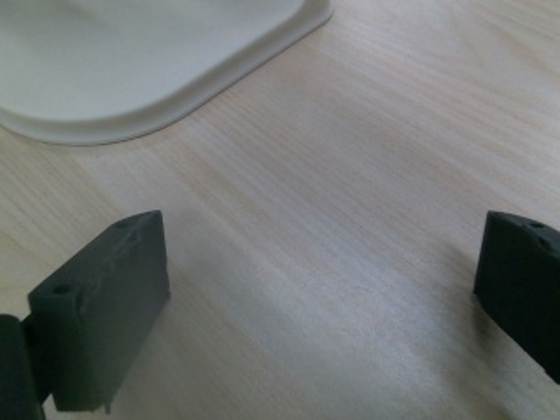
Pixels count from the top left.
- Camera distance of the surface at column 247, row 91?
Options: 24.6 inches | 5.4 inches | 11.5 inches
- 5.4 inches
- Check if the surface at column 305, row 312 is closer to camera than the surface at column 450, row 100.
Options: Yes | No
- Yes
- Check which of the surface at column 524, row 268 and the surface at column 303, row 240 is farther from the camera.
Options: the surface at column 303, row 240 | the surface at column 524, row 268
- the surface at column 303, row 240
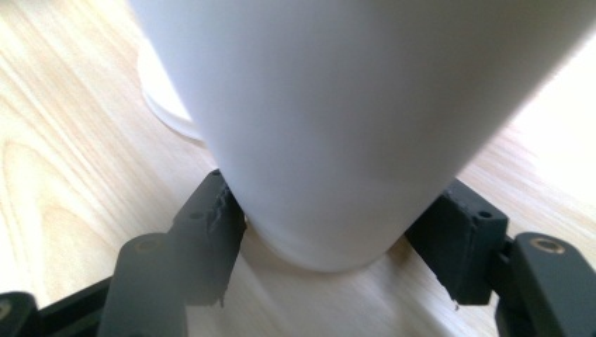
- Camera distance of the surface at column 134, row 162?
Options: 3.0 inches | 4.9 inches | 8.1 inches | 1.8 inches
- 4.9 inches
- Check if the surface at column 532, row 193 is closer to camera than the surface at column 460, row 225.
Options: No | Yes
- No
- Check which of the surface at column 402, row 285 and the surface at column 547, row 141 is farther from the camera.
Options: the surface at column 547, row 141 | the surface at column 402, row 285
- the surface at column 547, row 141
